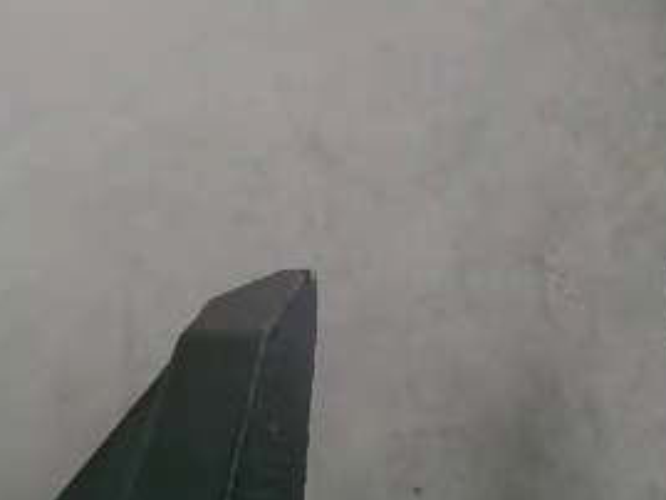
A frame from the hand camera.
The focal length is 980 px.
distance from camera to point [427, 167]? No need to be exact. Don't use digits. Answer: Sixteen centimetres
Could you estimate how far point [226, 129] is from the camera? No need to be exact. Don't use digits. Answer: Seventeen centimetres
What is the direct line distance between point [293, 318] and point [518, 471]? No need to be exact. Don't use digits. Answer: Four centimetres
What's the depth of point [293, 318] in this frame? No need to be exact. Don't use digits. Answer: Ten centimetres
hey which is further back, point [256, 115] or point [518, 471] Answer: Point [256, 115]
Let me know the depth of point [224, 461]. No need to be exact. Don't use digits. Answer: Seven centimetres
